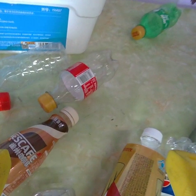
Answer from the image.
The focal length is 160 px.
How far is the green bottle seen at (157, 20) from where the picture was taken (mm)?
~372 millimeters

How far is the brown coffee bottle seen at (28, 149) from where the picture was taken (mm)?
~198 millimeters

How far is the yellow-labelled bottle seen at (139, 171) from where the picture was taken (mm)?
~202 millimeters

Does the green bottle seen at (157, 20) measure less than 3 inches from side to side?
yes

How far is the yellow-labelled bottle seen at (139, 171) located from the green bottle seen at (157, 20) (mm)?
~338 millimeters

